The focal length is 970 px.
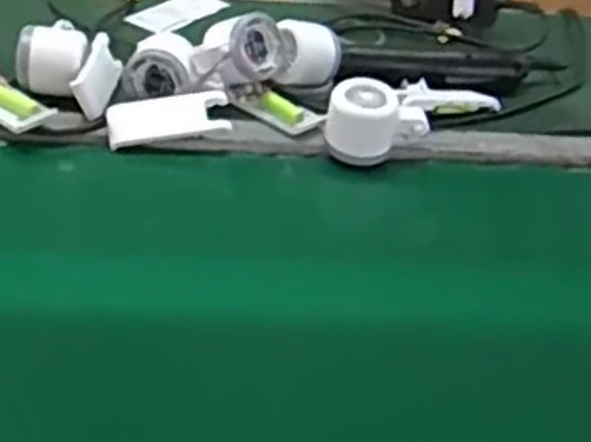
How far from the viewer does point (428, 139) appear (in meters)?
0.871

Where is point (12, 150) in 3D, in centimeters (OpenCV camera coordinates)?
(-23.9, -5.9, 81.1)

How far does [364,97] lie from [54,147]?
266 millimetres

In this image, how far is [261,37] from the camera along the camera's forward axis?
873mm

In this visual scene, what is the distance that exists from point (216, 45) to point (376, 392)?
0.357 metres

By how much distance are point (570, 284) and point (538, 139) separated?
204mm

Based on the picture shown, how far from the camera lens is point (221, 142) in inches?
33.23

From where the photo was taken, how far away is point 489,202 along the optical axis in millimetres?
818

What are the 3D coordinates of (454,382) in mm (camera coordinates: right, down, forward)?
(109, 112, 673)

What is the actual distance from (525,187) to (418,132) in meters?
0.103

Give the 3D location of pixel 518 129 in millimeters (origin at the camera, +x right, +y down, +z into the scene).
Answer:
(204, -84, 910)

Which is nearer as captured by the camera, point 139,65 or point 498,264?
point 498,264

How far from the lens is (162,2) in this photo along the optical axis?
1069 millimetres

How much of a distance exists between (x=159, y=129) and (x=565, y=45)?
485mm

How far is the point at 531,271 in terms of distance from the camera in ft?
2.442

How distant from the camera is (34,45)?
84.1 cm

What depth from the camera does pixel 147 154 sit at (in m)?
0.829

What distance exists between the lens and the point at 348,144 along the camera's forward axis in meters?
0.816

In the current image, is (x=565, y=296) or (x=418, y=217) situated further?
(x=418, y=217)

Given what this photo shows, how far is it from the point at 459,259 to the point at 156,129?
0.904ft
